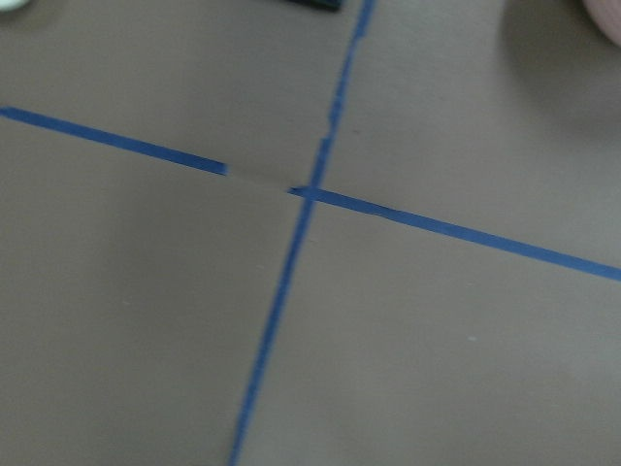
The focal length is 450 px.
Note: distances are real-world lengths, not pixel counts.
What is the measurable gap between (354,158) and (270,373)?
18.5 cm

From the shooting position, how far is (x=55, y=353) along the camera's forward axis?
0.36m

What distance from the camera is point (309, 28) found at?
345mm

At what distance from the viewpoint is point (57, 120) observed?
34.8 centimetres

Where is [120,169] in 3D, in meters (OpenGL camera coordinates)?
(-0.149, 0.049, -0.351)

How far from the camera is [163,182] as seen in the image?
0.35 metres

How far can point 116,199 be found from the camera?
0.35m

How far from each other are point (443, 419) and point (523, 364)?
3.13 inches

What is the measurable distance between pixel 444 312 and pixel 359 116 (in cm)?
17.1

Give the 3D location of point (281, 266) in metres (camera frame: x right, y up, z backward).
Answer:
(-0.024, -0.028, -0.358)

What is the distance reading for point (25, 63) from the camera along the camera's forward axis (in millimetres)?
345

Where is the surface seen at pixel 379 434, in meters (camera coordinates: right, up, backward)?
(0.056, -0.167, -0.370)

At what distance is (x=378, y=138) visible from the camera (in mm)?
352

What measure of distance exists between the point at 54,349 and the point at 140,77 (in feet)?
0.75

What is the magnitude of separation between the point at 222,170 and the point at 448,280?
0.657 ft

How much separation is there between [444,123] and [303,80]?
116 millimetres

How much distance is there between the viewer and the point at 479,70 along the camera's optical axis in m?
0.35

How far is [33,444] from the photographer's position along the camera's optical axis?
36.7 centimetres
